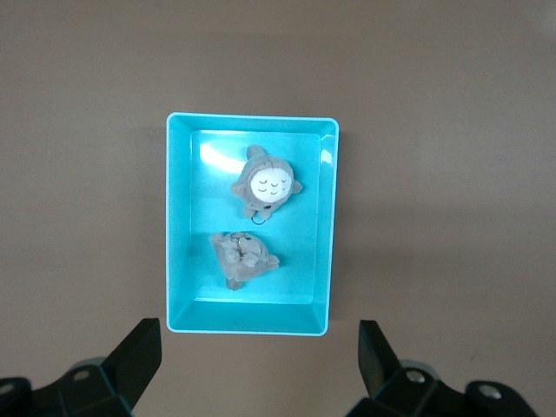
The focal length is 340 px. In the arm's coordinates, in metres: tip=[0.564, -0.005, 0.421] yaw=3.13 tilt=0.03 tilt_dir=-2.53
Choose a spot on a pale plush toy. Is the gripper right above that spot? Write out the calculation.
Pale plush toy: at (265, 184)
Going straight down, the gripper lands at: (269, 230)
Offset right in the picture: about -0.003 m
Offset up in the picture: about 0.079 m
Picture right, in the arm's axes = (cos(yaw), sin(yaw)) = (cos(3.13), sin(3.13)) = (-1.000, 0.012)
Picture up, in the arm's axes = (-sin(yaw), cos(yaw)) = (-0.012, -1.000)
Move = offset right * picture right + offset up * picture up = -0.003 * (-1.000, 0.012) + 0.079 * (-0.012, -1.000) = (0.002, -0.079) m
Target = tip + move = (0.564, -0.005) + (0.002, -0.079) = (0.566, -0.084) m
Distance to move = sqrt(0.002^2 + (-0.079)^2) = 0.079 m
Lined up (within 0.02 m)? 0.079 >= 0.02, so no
